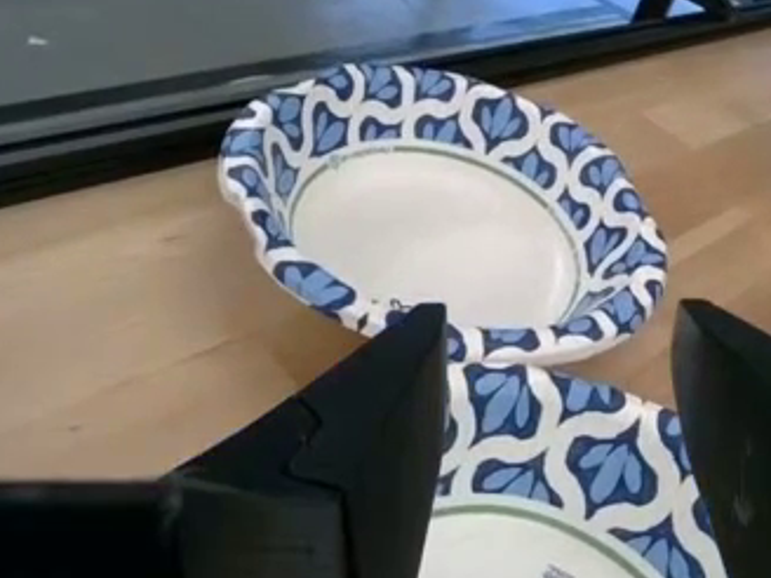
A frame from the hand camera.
(1) Forward gap along the tool axis between gripper tips and the bowl at (424, 191), in cm?
Solution: 24.6
(2) Please say if the bowl at (424, 191) is on the left or right of the tool.
Solution: left
